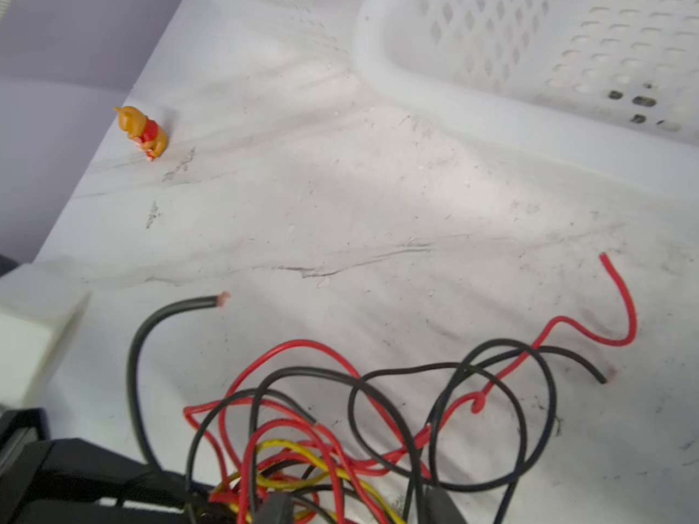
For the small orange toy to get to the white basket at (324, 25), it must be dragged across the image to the right.
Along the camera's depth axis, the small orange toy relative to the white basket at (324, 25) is farther.
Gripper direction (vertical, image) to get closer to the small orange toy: up.
